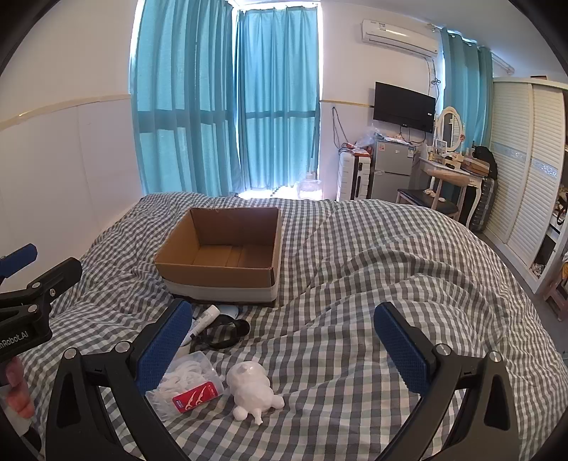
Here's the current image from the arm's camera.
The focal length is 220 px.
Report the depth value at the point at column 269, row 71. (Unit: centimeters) Roughly 192.0 centimeters.
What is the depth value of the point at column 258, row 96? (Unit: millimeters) Roughly 2086 millimeters.
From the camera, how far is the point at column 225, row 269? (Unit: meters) Roughly 0.337 meters.
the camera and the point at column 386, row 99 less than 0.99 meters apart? No.
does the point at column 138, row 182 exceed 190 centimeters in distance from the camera No.
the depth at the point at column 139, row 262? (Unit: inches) Roughly 19.2 inches.
